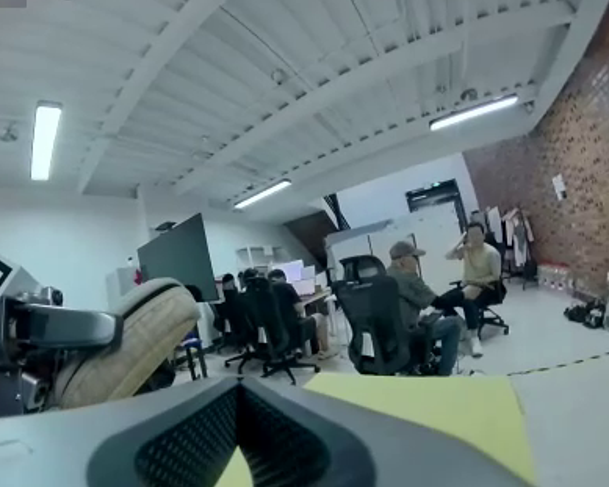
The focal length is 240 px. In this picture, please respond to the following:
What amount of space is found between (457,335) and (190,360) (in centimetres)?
241.8

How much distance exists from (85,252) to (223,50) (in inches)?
112.15

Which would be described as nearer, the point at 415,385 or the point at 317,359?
the point at 415,385

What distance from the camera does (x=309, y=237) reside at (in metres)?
5.647

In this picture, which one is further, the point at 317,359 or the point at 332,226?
the point at 332,226

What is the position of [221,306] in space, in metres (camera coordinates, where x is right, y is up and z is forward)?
(-0.980, -0.757, 2.659)

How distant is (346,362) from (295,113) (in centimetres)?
277.3

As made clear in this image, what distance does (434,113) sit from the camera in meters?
3.199

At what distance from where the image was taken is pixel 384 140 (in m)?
3.569

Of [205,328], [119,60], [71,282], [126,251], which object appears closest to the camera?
[119,60]

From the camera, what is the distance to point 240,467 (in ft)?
1.147

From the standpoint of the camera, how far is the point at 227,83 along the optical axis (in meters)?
1.914

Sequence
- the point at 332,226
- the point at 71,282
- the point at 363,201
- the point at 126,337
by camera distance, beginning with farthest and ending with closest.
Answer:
1. the point at 363,201
2. the point at 332,226
3. the point at 71,282
4. the point at 126,337

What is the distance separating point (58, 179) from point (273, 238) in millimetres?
4375

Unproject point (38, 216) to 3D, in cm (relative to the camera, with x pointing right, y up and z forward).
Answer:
(-320.9, 42.0, 178.1)

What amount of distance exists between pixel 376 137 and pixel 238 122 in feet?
6.983

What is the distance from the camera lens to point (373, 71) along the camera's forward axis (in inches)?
81.59

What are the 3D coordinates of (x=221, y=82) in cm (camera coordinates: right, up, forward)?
(-68.2, 150.1, 187.5)

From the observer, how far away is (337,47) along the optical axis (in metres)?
1.833

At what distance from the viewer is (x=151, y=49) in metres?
1.229

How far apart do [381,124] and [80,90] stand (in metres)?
3.587

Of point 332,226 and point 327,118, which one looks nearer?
point 327,118

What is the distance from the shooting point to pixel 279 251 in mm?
5635
